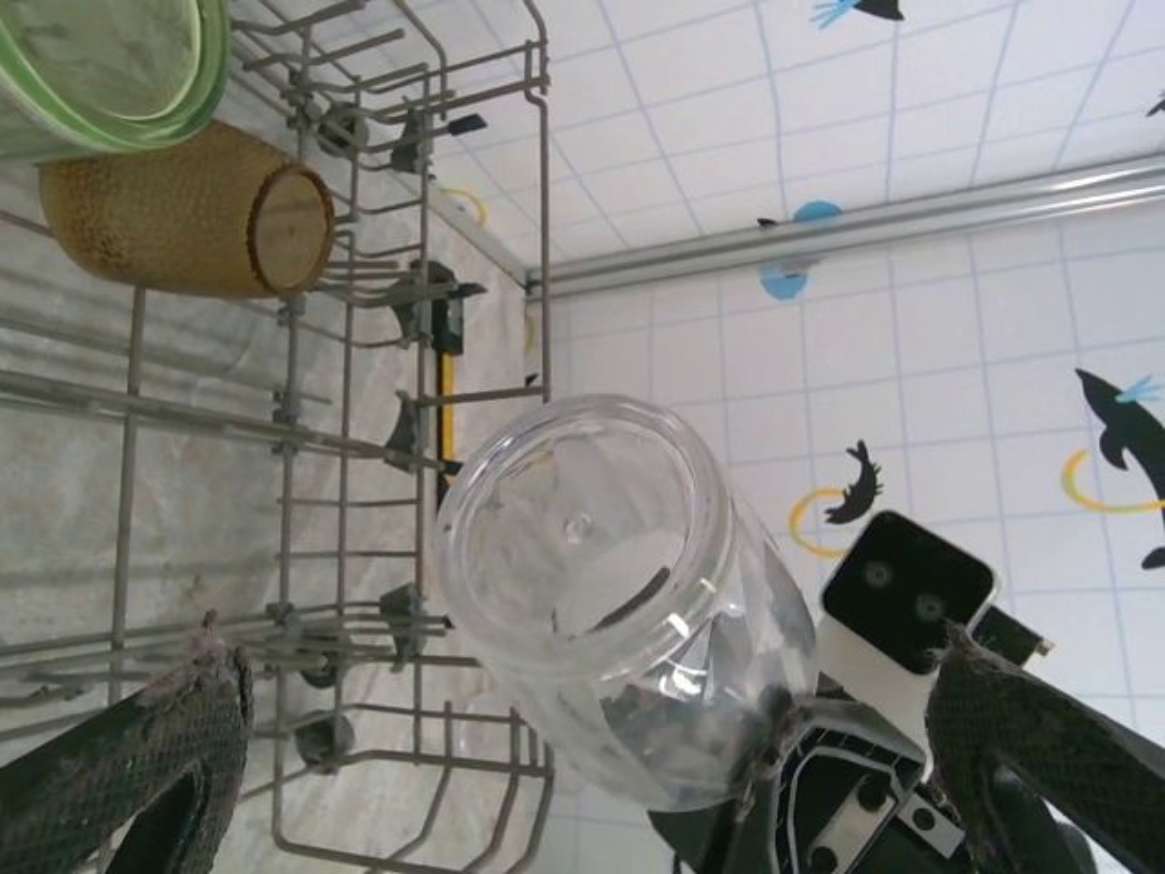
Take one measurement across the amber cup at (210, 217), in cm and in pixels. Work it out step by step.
Actual size ~ 9.7 cm
Edges: (67, 254), (326, 188)
Size in the image = sqrt((326 - 67)**2 + (254 - 188)**2) = 267 px
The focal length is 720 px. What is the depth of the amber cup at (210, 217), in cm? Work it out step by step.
Depth = focal length * actual size / size in the image = 720 * 9.7 / 267 = 26.2 cm
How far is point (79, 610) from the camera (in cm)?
30.2
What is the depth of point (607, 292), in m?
0.81
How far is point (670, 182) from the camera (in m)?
0.65
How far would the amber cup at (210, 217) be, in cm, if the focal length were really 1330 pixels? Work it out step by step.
Depth = focal length * actual size / size in the image = 1330 * 9.7 / 267 = 48.3 cm
